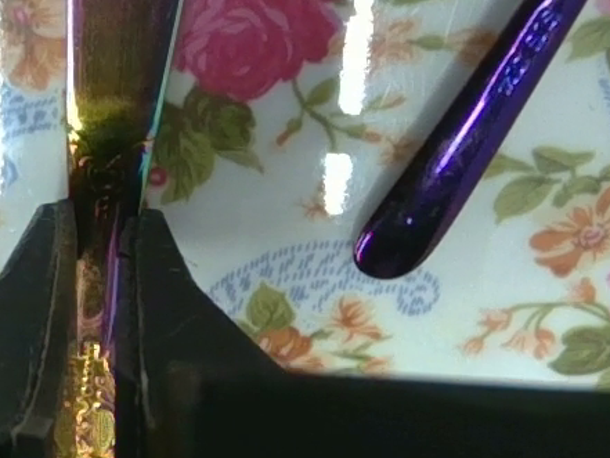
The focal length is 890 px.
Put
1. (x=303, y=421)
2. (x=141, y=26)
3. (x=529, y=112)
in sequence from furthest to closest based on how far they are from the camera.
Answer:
(x=529, y=112) → (x=141, y=26) → (x=303, y=421)

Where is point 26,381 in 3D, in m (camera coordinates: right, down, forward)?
(-0.024, 0.014, 0.077)

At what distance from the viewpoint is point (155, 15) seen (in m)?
0.124

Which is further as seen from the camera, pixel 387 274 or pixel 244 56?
pixel 387 274

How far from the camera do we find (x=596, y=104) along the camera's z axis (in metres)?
0.145

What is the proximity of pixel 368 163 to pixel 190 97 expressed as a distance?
0.101 ft

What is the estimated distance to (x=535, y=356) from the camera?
0.173 metres

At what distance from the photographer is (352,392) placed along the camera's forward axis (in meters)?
0.036

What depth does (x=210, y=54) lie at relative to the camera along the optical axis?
0.448ft

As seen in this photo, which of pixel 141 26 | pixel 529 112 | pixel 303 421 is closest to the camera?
pixel 303 421

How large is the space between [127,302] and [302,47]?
54mm

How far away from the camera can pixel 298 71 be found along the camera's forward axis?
139mm

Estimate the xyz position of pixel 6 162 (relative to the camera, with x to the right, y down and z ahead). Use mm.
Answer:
(-50, -11, 145)

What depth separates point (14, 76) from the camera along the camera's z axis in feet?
0.448

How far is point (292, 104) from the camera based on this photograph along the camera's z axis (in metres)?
0.142

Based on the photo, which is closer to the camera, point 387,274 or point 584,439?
point 584,439

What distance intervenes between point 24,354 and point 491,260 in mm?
96

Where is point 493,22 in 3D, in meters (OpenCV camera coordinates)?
(0.027, -0.030, 0.136)

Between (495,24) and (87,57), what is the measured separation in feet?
0.195

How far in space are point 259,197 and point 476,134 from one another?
1.39 inches

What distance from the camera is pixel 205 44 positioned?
0.445ft

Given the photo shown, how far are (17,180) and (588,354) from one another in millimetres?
103

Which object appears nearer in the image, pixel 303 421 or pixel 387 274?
pixel 303 421
